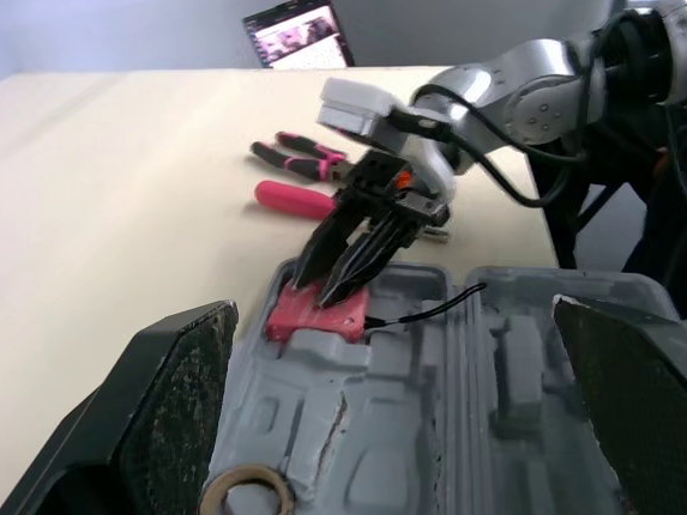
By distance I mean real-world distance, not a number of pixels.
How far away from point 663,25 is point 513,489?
260 mm

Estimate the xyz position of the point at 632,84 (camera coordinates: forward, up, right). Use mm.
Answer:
(276, 103, 171)

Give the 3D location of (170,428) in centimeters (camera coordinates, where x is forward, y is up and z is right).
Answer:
(6.8, -2.5, -2.5)

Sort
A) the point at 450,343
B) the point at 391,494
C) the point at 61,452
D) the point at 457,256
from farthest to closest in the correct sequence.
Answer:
the point at 457,256, the point at 450,343, the point at 391,494, the point at 61,452

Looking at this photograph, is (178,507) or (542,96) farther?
(542,96)

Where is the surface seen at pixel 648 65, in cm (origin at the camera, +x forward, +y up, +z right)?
(26.7, 11.0, 17.4)

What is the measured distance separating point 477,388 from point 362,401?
60mm

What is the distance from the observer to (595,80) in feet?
0.91

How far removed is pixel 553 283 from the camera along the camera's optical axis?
289mm

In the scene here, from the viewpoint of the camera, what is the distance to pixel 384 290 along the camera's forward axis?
310mm

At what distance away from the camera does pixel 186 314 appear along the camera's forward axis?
0.09 metres

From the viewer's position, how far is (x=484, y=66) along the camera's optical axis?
1.015ft

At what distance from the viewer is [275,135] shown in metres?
0.52

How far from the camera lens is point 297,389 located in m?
0.26

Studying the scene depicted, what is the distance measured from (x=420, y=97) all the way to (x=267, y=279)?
0.528ft

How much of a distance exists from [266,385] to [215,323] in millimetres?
179

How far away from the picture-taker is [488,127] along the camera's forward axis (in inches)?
11.49

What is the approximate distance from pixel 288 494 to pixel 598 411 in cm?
16.3

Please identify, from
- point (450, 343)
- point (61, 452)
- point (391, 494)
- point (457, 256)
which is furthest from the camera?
point (457, 256)

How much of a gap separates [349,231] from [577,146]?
0.524 ft

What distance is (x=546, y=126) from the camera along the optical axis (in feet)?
0.99

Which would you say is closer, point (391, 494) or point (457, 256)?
point (391, 494)
